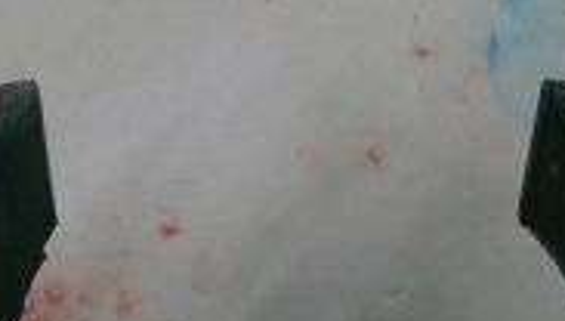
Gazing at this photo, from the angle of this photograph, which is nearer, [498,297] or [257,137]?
[498,297]

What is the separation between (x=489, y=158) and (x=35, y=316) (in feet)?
0.320

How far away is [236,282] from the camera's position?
13.2 cm

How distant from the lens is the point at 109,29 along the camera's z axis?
17.1 centimetres

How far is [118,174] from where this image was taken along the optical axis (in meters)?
0.149

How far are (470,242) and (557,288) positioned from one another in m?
0.017

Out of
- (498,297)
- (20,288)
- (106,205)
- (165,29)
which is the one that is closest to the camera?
(20,288)

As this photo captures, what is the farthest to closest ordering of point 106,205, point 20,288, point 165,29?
1. point 165,29
2. point 106,205
3. point 20,288

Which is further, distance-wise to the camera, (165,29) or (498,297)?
(165,29)

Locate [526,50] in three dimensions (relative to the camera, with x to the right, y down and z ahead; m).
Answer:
(0.053, -0.024, 0.149)

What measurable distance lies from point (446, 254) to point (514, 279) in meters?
0.013

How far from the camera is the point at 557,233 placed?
0.099m

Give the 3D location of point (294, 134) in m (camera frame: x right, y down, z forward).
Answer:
(0.003, -0.006, 0.147)

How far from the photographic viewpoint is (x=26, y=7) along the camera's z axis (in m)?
0.181

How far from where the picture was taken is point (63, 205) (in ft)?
0.482

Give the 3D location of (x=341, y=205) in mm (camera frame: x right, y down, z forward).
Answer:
(12, 9, 137)

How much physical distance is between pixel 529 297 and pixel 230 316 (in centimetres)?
5.5

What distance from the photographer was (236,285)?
0.131 m

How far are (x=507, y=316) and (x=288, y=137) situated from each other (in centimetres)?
5.7

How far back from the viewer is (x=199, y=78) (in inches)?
6.25

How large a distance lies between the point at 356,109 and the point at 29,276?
7.9cm

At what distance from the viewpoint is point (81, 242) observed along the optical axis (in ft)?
0.463

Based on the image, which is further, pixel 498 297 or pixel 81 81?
pixel 81 81
